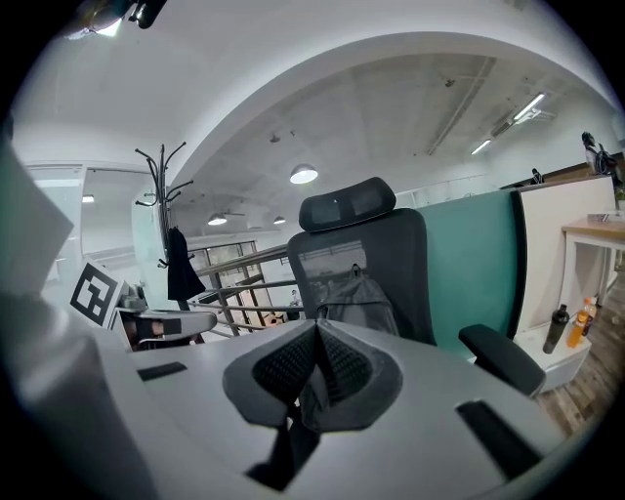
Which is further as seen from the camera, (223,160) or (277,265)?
(277,265)

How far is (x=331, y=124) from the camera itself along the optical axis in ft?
8.637

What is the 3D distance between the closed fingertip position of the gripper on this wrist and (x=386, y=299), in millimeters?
284

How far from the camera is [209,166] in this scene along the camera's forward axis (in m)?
2.704

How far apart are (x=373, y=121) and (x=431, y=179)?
10.832ft

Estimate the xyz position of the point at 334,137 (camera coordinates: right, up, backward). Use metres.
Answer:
(0.419, 2.642, -3.038)

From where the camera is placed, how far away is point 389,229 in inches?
19.16

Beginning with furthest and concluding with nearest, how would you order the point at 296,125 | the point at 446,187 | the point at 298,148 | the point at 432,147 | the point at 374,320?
the point at 446,187 → the point at 432,147 → the point at 298,148 → the point at 296,125 → the point at 374,320

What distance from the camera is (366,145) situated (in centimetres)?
352.0

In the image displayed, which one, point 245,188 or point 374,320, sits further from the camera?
point 245,188

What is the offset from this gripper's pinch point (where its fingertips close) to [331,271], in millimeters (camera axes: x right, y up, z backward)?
(60, -35, -421)

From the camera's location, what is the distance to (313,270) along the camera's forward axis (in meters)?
0.547

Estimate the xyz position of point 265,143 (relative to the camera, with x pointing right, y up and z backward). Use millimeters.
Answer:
(-1086, 2197, -2629)

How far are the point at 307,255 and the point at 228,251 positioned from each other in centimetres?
624.7

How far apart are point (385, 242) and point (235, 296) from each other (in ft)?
21.698

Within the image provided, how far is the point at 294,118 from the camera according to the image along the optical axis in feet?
7.471

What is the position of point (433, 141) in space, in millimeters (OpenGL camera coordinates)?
(3664, 3365, -3320)

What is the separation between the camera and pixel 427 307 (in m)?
0.387

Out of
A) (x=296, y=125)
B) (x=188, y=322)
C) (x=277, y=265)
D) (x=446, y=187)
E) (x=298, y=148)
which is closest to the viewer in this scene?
(x=188, y=322)

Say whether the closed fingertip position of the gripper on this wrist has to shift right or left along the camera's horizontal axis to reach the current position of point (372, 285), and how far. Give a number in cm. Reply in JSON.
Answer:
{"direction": "right", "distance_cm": 15.4}

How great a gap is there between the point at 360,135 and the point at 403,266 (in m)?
4.003

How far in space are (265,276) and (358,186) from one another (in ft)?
23.745

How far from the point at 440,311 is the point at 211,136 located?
2006mm

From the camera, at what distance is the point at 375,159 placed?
4.202 metres

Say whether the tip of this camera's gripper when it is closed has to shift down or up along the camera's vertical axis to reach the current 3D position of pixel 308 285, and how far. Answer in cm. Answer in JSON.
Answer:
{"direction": "down", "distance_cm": 9.0}

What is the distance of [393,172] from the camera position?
4.439m

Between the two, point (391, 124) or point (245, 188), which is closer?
point (391, 124)
